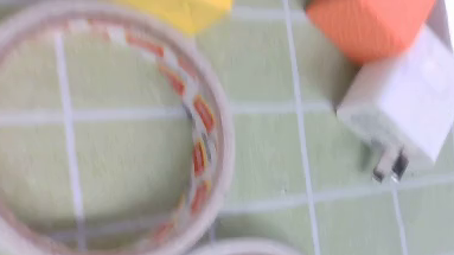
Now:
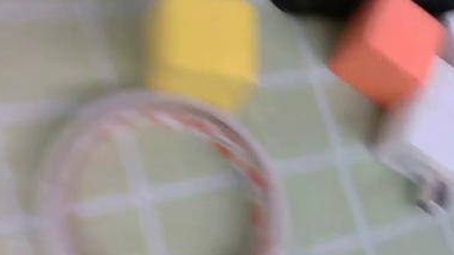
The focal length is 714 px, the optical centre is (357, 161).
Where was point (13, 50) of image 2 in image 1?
out of view
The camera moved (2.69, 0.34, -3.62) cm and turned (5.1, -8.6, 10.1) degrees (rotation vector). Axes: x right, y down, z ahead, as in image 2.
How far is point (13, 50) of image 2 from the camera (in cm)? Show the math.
In image 1: out of view, so can't triangulate
Estimated depth: about 28.6 cm
